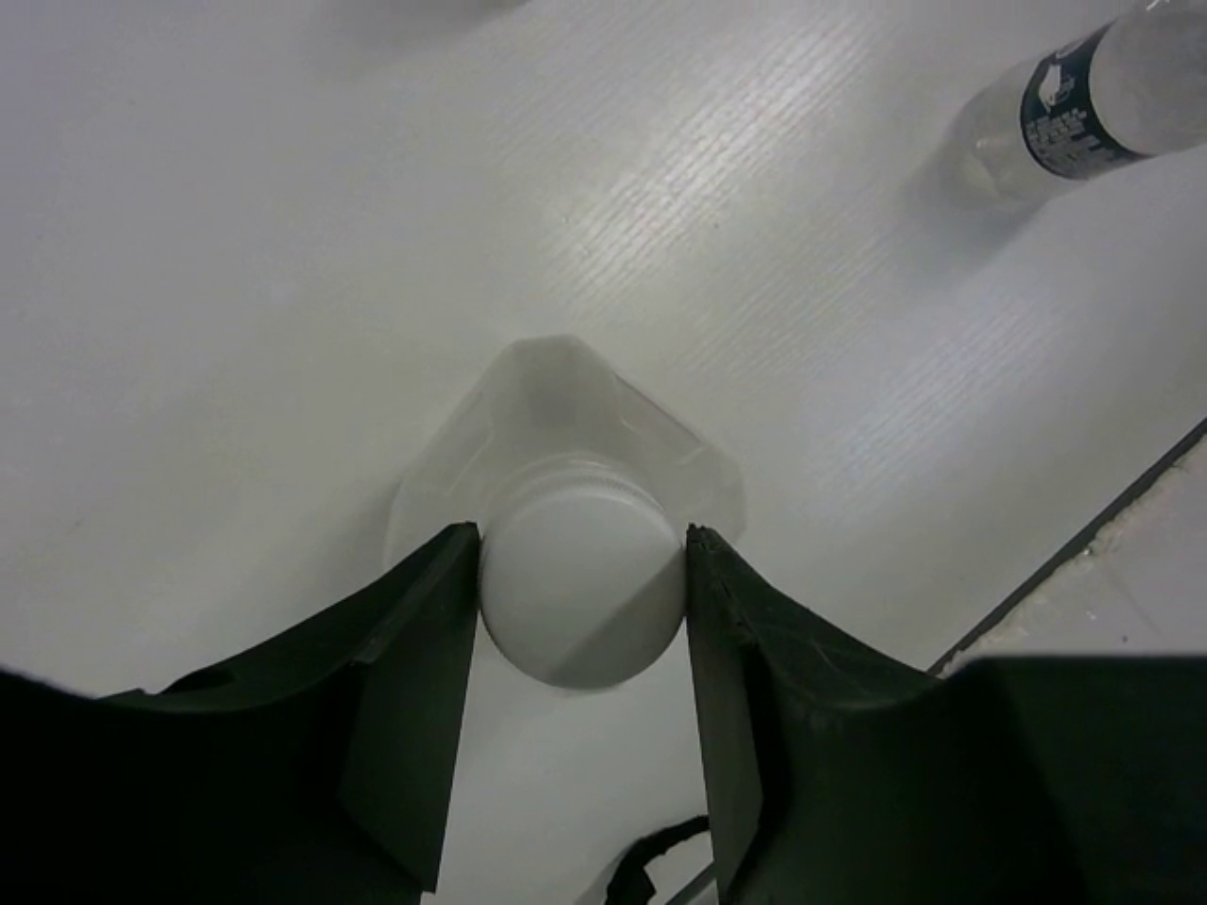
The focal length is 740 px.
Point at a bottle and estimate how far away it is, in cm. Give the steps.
Pixel: (1107, 102)
Edges: (1064, 46), (1109, 170)
Apparent size = √((1109 − 1064)² + (170 − 46)²) = 132 px
Real size ≈ 5.3 cm
Distance = focal length × real size ÷ apparent size = 740 × 5.3 ÷ 132 = 29.7 cm
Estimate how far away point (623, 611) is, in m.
0.14
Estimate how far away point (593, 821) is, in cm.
38.3
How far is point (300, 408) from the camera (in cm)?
34.1
